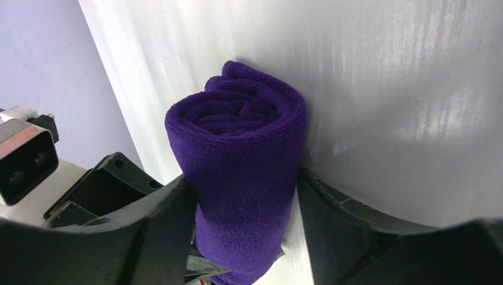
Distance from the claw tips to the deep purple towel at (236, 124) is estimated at 0.033 m.
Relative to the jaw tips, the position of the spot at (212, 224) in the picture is lower.
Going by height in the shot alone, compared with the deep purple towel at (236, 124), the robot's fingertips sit lower.
